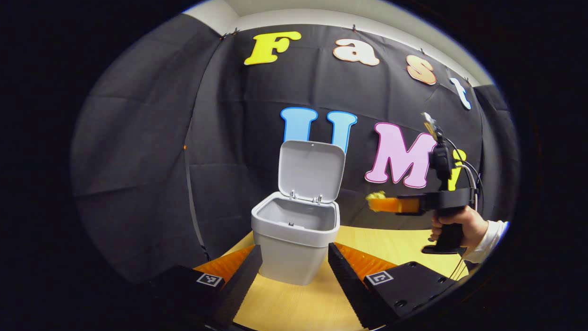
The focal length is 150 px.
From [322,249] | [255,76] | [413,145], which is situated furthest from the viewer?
[255,76]

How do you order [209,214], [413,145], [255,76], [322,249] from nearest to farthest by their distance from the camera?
[322,249] → [413,145] → [255,76] → [209,214]

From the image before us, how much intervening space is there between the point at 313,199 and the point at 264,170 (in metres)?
0.376

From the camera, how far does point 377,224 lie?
0.703 metres

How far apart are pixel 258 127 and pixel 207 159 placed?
0.312 m

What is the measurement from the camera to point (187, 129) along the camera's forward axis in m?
0.546

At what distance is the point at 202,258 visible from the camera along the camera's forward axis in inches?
26.44

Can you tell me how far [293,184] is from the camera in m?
0.472

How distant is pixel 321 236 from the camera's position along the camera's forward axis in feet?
0.862

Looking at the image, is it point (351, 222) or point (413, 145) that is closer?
point (413, 145)

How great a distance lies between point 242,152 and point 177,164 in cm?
34.4

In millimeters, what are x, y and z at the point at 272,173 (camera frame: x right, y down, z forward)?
(-112, 46, 759)

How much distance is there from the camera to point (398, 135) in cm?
55.8

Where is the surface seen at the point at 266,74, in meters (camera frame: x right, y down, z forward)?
(-0.136, -0.521, 0.623)

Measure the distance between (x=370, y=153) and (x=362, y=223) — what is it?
1.460 feet

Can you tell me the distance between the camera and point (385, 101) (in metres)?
0.541

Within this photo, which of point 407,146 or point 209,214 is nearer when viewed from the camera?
point 407,146

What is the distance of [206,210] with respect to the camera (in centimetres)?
71.1

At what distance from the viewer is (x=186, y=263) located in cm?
54.2

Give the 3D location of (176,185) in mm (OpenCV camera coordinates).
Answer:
(-547, 101, 542)

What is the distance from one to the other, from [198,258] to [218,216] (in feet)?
1.298

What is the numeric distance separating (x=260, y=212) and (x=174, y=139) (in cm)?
52.5

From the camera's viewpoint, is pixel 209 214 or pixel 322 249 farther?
pixel 209 214
